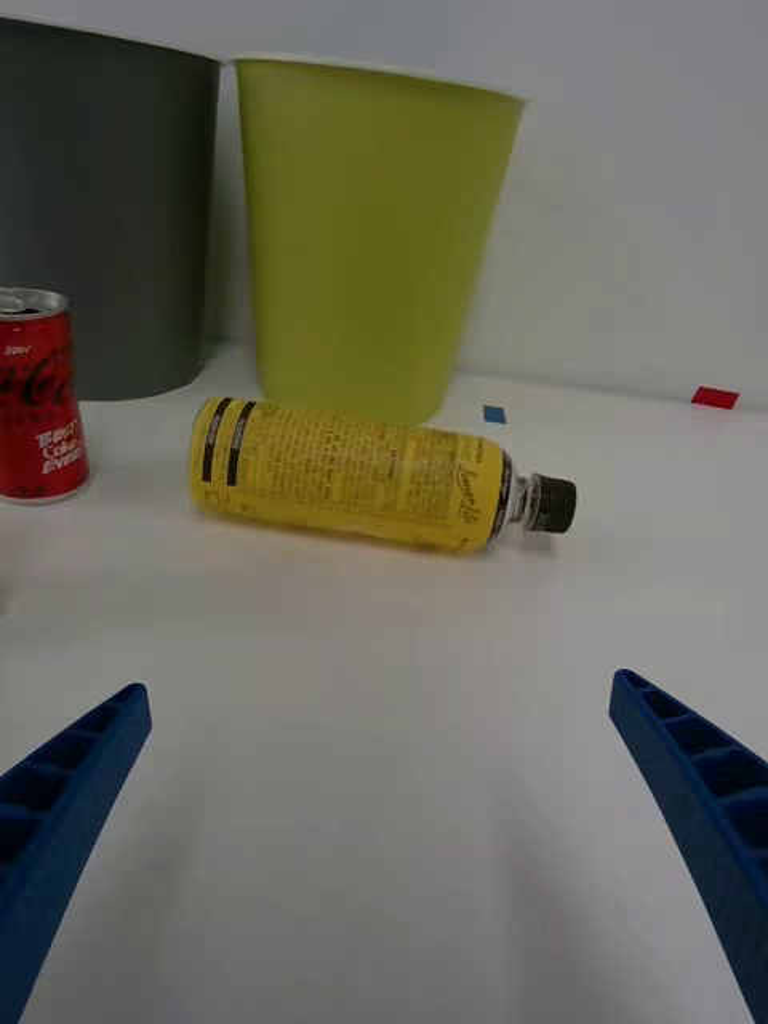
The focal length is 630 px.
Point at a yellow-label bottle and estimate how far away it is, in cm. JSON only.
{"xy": [373, 476], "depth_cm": 31.9}
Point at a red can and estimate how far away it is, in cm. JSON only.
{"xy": [39, 397], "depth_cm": 31.5}
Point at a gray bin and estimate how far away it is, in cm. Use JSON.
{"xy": [100, 210], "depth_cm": 39.7}
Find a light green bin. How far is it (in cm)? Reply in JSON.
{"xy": [373, 232], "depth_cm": 40.3}
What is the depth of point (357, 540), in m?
0.354
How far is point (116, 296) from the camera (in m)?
0.433
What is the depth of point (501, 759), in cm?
23.9
